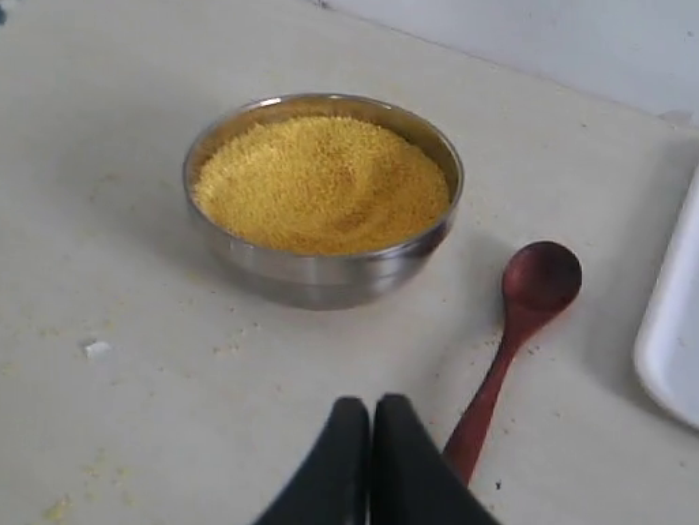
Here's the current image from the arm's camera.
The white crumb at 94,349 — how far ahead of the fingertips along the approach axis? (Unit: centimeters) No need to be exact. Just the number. 19
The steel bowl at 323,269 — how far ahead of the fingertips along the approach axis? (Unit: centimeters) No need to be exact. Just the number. 17
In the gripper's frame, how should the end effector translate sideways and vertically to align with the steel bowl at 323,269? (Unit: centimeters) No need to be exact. 2 left / 3 down
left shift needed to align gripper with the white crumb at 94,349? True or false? True.
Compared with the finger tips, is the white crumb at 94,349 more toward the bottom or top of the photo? Top.
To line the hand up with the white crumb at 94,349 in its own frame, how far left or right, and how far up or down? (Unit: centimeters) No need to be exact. 13 left / 8 down
